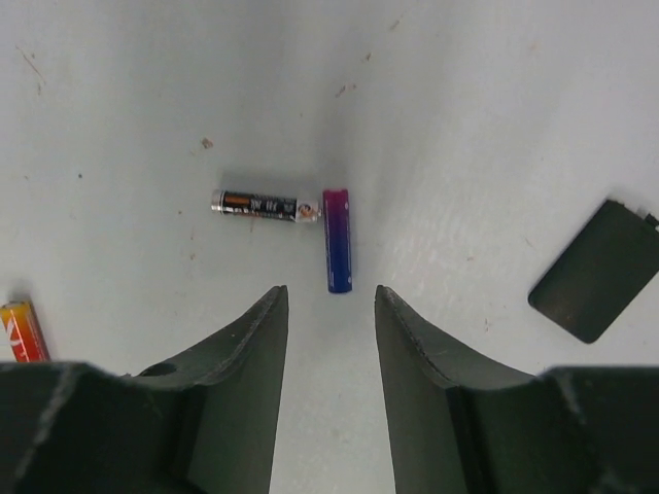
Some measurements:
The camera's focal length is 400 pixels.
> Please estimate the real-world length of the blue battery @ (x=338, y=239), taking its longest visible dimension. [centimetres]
Looks like 4.3 centimetres.
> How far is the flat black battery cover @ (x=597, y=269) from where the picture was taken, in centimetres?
The flat black battery cover @ (x=597, y=269) sits about 17.2 centimetres away.
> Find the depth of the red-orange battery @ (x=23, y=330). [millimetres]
Its depth is about 168 millimetres.
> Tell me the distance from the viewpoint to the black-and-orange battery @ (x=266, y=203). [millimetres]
Roughly 157 millimetres.
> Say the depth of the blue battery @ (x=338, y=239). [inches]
6.4 inches.
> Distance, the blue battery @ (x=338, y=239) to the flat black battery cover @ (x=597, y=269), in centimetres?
About 11.3 centimetres.
